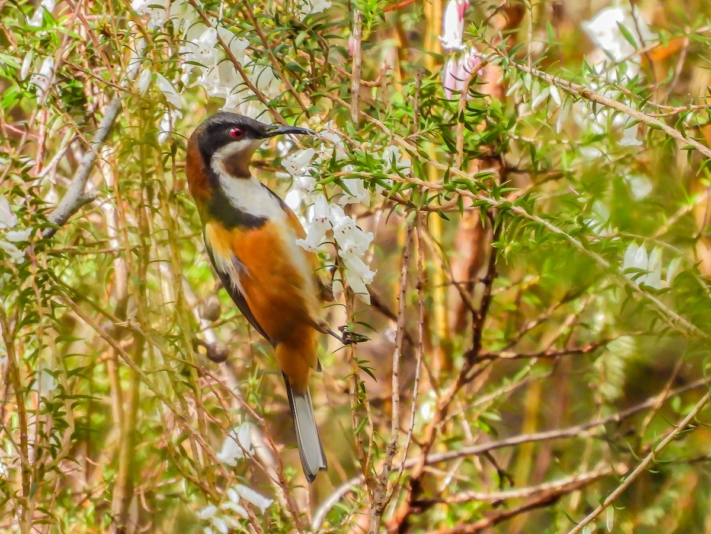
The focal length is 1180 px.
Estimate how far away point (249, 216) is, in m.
0.462
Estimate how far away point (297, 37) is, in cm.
38.8
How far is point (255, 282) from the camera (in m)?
0.468
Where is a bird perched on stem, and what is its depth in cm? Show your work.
Pixel: (262, 257)
Endpoints: (214, 115), (324, 469)
Size in the image = sqrt((324 - 214)**2 + (469 - 115)**2) = 371 px
True size ~ 14.6 cm
Depth = focal length * true size / size in the image = 1180 * 14.6 / 371 = 46.4 cm
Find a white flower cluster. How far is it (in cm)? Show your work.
Pixel: (335, 210)
Endpoints: (324, 125), (362, 300)
Size in the image = sqrt((362 - 324)**2 + (300 - 125)**2) = 179 px
True size ~ 5.6 cm
Depth = focal length * true size / size in the image = 1180 * 5.6 / 179 = 36.9 cm
